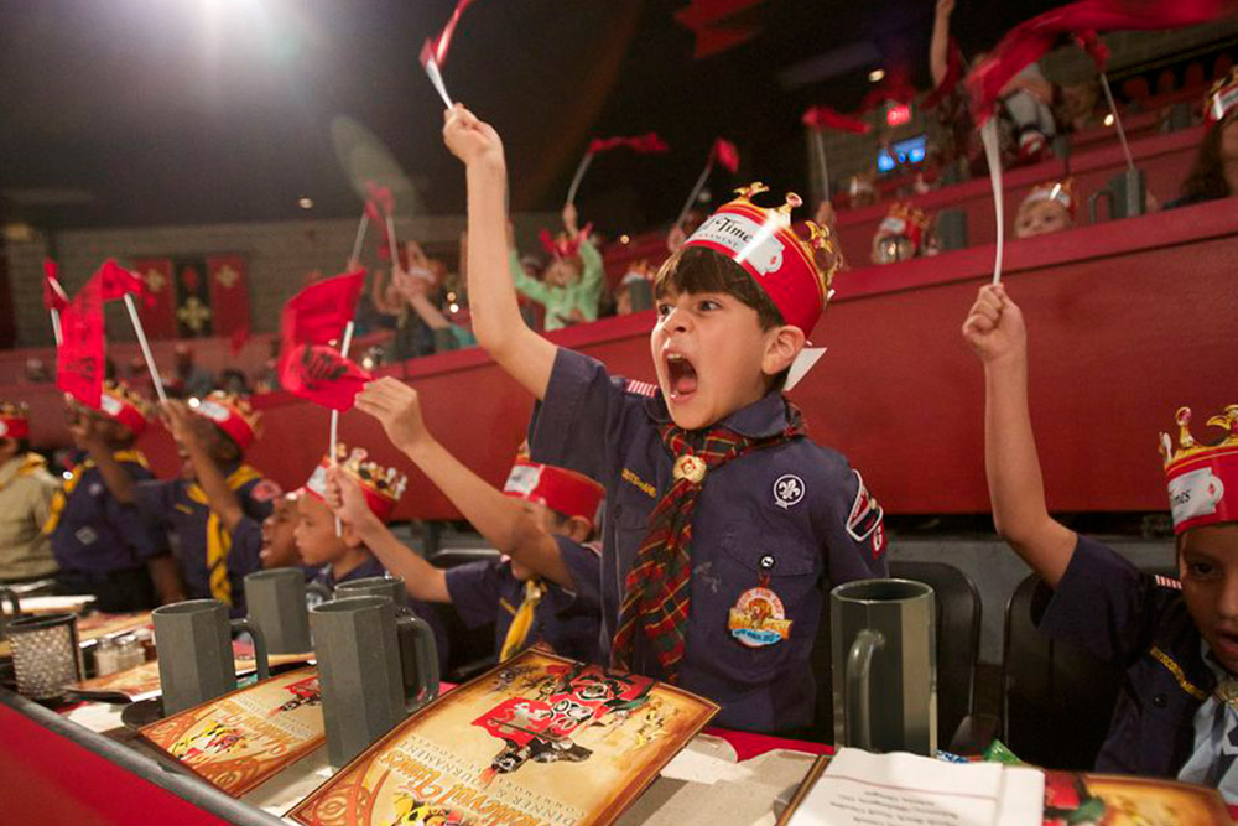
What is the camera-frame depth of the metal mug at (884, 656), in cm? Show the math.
Edges: (882, 578), (885, 751)
Real span across the line of sight ≈ 14.4 cm
Span in pixels = sqrt((885 - 882)^2 + (751 - 578)^2) = 173 px
Focal length ≈ 810 px
Distance from the camera = focal length * real span / span in pixels = 810 * 14.4 / 173 = 67.4 cm
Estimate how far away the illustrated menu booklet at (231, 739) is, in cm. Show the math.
Edges: (144, 739), (317, 671)
Real span across the line of sight ≈ 20.7 cm
Span in pixels = sqrt((317 - 144)^2 + (739 - 671)^2) = 186 px
Distance from the camera = focal length * real span / span in pixels = 810 * 20.7 / 186 = 90.1 cm
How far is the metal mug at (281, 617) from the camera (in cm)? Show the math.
Edges: (278, 568), (278, 655)
Real span across the line of sight ≈ 14.4 cm
Span in pixels = 655 - 568 = 87 px
Distance from the camera = focal length * real span / span in pixels = 810 * 14.4 / 87 = 134.1 cm
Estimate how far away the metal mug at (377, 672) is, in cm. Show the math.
Edges: (339, 597), (339, 769)
Real span across the line of sight ≈ 18.2 cm
Span in pixels = 769 - 597 = 172 px
Distance from the camera = focal length * real span / span in pixels = 810 * 18.2 / 172 = 85.7 cm
